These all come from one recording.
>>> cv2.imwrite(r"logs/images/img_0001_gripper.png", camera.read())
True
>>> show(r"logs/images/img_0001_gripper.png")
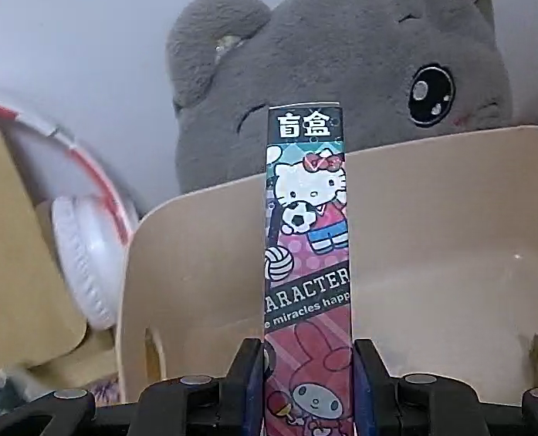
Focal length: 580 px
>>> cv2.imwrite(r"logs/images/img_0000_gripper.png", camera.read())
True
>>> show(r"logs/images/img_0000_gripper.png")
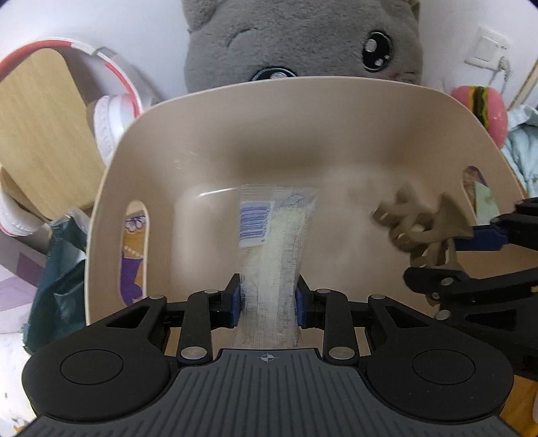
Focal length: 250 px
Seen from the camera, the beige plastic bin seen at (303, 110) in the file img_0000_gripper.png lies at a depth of 18.9 centimeters.
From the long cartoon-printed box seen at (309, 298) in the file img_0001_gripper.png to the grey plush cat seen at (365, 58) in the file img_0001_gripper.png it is 22.4 centimeters.
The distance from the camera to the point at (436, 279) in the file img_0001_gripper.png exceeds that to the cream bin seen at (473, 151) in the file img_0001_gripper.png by 5.4 centimeters.
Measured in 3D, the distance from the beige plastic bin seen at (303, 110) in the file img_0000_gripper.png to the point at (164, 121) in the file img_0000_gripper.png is 10.9 centimeters.
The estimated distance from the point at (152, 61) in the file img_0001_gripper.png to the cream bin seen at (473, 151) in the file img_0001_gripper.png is 20.6 centimeters.
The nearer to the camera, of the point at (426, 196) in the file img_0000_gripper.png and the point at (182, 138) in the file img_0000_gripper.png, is the point at (182, 138) in the file img_0000_gripper.png.
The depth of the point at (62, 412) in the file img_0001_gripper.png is 9.1 centimeters.
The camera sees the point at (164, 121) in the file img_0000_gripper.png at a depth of 15.8 centimeters.
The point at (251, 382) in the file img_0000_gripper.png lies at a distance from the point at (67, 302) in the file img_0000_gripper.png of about 21.1 centimeters.
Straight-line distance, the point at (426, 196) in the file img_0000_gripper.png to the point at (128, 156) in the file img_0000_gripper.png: 27.2 centimeters.
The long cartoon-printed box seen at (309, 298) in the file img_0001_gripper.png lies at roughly 13.9 centimeters from the camera.
